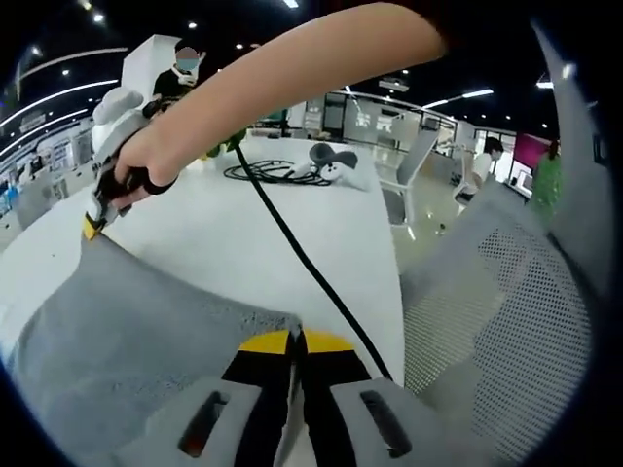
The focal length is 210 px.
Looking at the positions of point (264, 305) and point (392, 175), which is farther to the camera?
point (392, 175)

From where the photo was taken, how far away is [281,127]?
1818mm

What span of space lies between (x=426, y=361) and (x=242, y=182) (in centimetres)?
52.3

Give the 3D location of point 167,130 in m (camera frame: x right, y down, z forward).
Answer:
(-0.103, -0.081, 0.116)

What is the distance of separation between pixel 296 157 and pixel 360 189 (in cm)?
43.2

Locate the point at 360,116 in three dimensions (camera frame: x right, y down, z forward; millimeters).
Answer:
(1666, -3589, 5210)

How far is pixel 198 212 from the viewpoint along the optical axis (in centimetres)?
35.1

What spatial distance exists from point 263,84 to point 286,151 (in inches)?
37.15

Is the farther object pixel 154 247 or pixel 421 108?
pixel 421 108

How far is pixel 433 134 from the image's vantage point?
859mm

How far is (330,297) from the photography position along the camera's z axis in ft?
0.693

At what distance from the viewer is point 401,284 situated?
24.8 centimetres

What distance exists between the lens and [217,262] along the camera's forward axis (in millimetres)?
241

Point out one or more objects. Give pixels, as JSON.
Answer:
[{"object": "grey towel", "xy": [126, 331]}]

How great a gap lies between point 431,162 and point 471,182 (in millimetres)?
3652

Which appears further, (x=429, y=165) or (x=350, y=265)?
(x=429, y=165)

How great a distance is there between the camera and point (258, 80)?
102 millimetres

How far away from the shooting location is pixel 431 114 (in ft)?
14.561
